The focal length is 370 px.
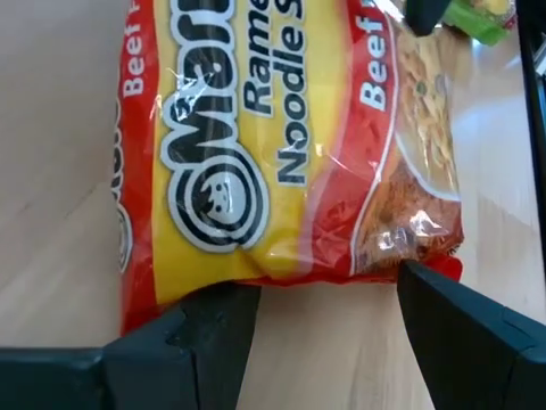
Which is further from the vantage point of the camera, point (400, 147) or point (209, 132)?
point (400, 147)

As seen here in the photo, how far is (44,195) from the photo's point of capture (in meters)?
0.103

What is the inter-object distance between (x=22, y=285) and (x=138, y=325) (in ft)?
0.108

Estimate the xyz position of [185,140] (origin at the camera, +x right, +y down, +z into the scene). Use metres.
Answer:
(-0.018, -0.014, 0.079)

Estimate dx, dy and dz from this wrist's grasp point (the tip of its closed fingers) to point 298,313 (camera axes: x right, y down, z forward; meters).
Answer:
(-0.008, 0.014, 0.007)

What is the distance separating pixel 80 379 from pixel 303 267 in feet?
0.179

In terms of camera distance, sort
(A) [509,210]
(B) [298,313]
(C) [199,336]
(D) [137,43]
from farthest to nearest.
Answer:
(A) [509,210] > (B) [298,313] > (D) [137,43] > (C) [199,336]

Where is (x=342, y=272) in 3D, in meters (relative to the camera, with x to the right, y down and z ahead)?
(0.017, 0.017, 0.090)

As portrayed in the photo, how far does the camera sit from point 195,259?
7.7 centimetres

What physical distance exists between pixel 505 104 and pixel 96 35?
0.859ft

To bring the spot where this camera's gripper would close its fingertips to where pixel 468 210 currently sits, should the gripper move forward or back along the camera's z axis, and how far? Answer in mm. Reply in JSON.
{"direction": "forward", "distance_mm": 70}

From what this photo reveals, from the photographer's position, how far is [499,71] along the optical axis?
0.282 meters

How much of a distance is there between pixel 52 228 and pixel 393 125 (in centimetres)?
9.6

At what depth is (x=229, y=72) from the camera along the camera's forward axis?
8.3 cm

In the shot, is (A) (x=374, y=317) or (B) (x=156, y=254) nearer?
(B) (x=156, y=254)

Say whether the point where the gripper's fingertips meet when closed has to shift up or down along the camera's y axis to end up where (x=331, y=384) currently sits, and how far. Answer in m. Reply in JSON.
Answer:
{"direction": "down", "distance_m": 0.034}

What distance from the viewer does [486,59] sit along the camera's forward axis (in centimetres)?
28.2

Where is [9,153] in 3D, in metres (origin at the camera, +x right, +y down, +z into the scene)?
(-0.073, -0.014, 0.105)

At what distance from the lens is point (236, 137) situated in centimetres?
8.1

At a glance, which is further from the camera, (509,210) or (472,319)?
(509,210)

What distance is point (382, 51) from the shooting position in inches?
4.16

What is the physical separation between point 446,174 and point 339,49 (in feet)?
0.170

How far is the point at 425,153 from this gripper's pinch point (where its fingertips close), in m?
0.047

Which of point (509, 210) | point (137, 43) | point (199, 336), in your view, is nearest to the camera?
point (199, 336)

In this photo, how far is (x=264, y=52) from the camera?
8.8 centimetres

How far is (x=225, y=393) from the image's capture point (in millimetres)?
76

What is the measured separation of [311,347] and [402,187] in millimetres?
56
